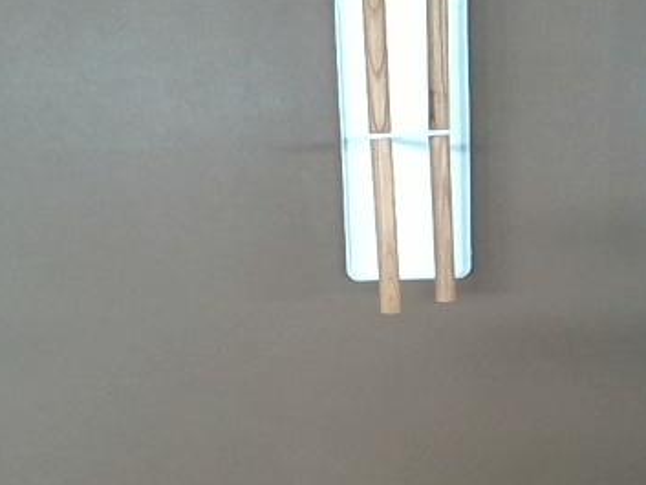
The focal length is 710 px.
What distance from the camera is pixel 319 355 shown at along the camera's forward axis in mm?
629

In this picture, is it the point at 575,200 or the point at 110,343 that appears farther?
the point at 110,343

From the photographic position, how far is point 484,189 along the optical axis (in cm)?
59.2

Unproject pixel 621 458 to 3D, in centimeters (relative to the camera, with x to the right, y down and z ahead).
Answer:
(26.8, 19.4, 60.6)

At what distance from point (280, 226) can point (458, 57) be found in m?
0.202

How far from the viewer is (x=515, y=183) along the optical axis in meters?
0.588

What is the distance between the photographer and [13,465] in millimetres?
676

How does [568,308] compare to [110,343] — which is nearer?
[568,308]

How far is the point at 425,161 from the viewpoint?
22.16 inches

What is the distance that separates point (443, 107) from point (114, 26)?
0.290 metres

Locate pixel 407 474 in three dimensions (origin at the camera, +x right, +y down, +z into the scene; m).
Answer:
(0.077, 0.213, 0.633)

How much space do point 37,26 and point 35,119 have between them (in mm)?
76

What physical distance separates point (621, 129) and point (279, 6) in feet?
0.975

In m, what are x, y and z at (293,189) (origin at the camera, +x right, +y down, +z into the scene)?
(-0.024, -0.044, 0.612)

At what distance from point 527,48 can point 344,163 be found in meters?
0.175

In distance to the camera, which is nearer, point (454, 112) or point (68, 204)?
point (454, 112)

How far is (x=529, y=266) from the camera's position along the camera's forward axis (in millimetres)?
596

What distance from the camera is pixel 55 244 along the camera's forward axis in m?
0.642

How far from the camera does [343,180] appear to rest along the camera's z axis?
60.3cm

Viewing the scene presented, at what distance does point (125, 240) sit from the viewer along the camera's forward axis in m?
0.635

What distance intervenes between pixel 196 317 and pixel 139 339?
0.185 ft
